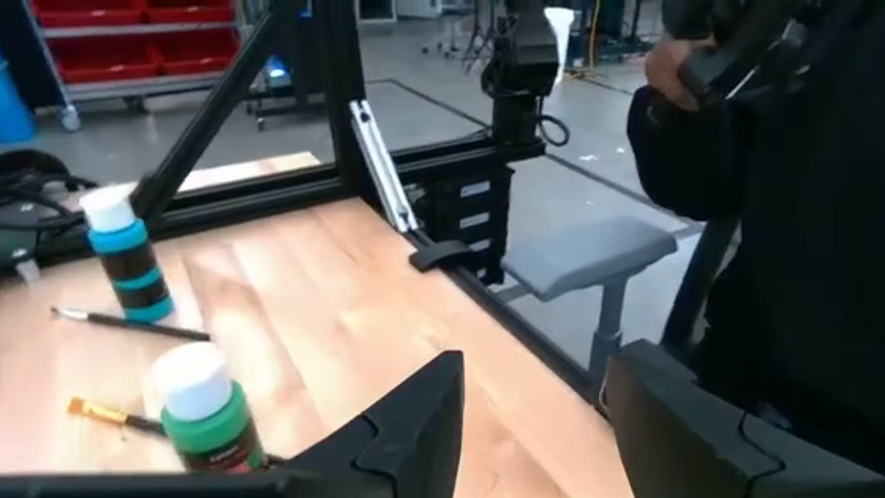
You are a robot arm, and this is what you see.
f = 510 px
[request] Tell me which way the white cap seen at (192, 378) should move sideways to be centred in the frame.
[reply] Right
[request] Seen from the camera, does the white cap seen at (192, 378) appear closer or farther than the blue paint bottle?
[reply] Closer
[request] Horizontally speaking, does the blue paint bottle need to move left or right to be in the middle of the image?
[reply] Right
